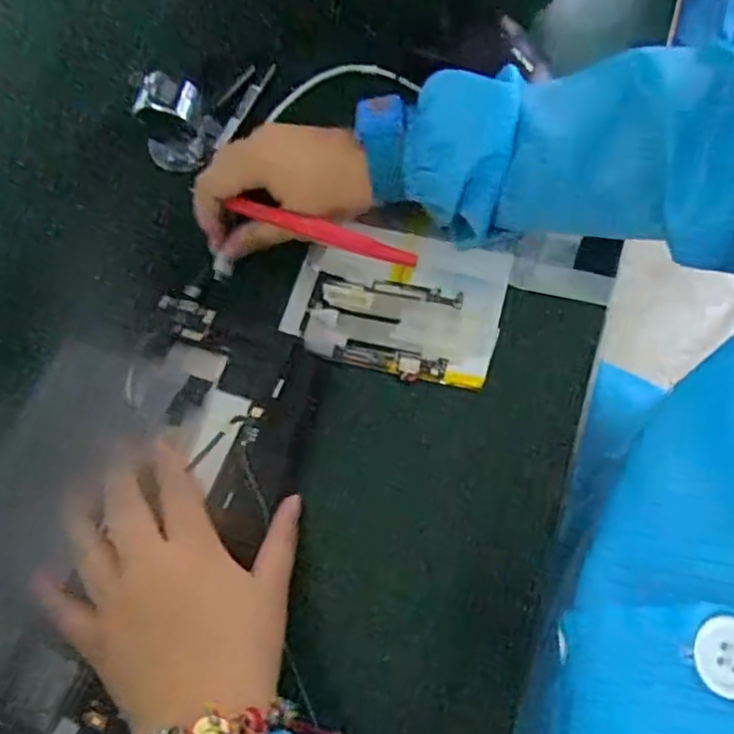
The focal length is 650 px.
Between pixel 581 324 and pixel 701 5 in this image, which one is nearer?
pixel 581 324

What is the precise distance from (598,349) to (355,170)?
0.175 meters

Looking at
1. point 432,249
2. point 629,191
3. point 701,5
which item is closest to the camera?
point 629,191

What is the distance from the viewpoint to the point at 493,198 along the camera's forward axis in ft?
1.205

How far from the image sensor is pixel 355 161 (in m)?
0.379

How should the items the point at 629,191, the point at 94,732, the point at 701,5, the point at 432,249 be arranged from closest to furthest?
the point at 94,732, the point at 629,191, the point at 432,249, the point at 701,5

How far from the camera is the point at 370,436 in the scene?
35.7 centimetres

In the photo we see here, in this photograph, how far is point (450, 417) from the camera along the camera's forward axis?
36.1 cm

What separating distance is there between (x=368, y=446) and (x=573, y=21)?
52.6 cm

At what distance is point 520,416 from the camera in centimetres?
35.6

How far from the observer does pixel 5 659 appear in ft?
1.032

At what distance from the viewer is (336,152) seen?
1.244 ft

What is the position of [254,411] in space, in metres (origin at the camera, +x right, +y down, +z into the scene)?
(-0.061, 0.024, 0.353)

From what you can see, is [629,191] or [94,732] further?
[629,191]

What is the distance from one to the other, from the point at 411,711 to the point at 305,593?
7.5 centimetres

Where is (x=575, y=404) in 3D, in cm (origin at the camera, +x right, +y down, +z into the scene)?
(11.4, 2.1, 35.4)

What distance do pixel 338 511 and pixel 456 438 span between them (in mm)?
76

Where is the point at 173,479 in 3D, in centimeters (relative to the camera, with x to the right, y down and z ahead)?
(-9.9, 5.8, 33.5)

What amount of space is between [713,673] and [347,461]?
8.36 inches

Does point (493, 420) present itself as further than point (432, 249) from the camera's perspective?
No

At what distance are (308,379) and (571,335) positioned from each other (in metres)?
0.153

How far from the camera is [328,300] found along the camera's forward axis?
1.308ft

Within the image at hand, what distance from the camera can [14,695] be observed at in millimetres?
307
